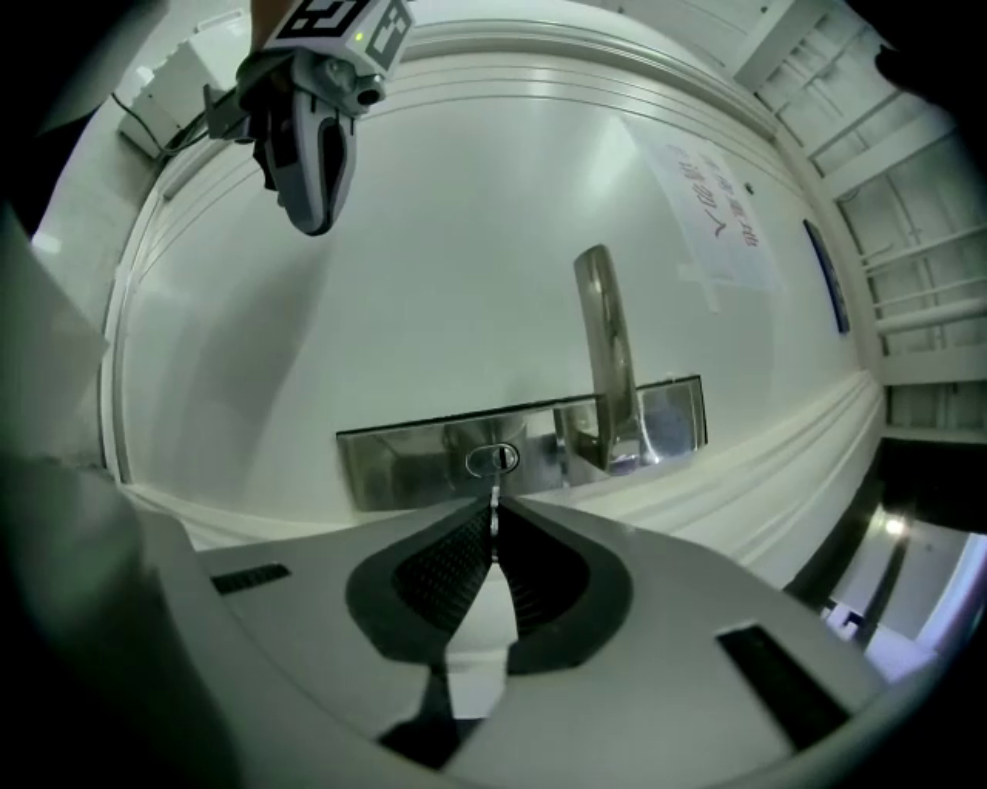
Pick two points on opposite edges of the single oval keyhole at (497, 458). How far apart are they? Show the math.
Real span: about 3.9 cm
Edges: (466, 465), (517, 454)
Span in the image = sqrt((517 - 466)^2 + (465 - 454)^2) = 52 px
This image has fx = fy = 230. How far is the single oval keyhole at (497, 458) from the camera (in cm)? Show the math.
Distance from the camera = focal length * real span / span in the image = 230 * 3.9 / 52 = 17.2 cm
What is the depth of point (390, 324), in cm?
18.2
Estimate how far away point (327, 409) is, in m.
0.18
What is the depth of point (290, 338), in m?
0.18
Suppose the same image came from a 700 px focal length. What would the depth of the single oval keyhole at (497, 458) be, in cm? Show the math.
Distance from the camera = focal length * real span / span in the image = 700 * 3.9 / 52 = 52.5 cm
